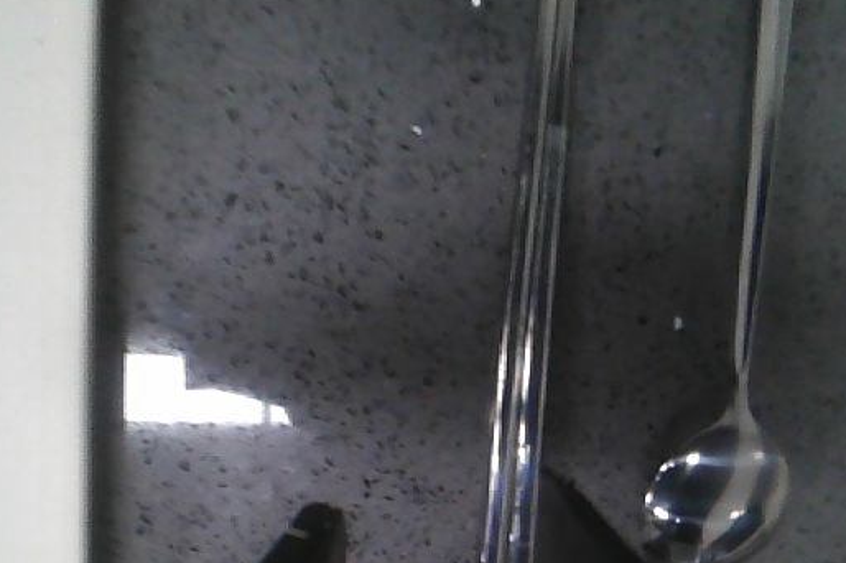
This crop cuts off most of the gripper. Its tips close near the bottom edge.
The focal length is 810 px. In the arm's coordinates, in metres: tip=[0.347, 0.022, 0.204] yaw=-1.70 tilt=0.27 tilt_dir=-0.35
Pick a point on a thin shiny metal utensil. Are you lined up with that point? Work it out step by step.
Thin shiny metal utensil: pixel (543, 147)
Where the gripper would land: (427, 435)
Error right in the image ~ 0.029 m
Error up in the image ~ 0.068 m
Image right, in the arm's axes = (cos(yaw), sin(yaw)) = (cos(-1.70), sin(-1.70)) = (-0.129, -0.992)
Image up, in the arm's axes = (-sin(yaw), cos(yaw)) = (0.992, -0.129)
Move = error right * image right + error up * image up = 0.029 * (-0.129, -0.992) + 0.068 * (0.992, -0.129) = (0.064, -0.038) m
New position = tip + move = (0.347, 0.022) + (0.064, -0.038) = (0.411, -0.016) m
Length of the move = sqrt(0.064**2 + (-0.038)**2) = 0.074 m
Lined up (within 0.02 m)? 0.074 >= 0.02, so no
